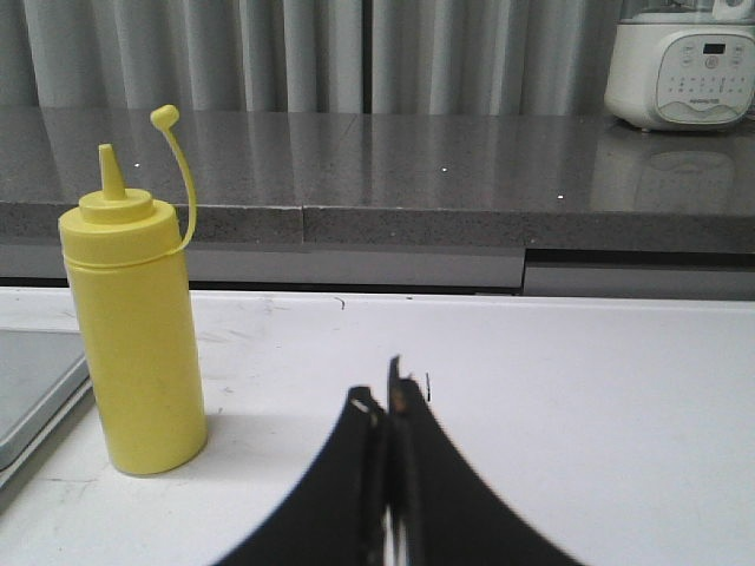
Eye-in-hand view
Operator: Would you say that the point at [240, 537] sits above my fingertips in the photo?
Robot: no
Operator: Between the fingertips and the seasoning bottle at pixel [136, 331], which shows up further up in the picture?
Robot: the seasoning bottle at pixel [136, 331]
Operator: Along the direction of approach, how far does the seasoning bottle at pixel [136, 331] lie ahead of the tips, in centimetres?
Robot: 19.4 cm
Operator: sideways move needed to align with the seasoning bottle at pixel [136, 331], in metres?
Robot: left: 0.137 m
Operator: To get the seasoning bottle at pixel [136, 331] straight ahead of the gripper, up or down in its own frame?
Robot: down
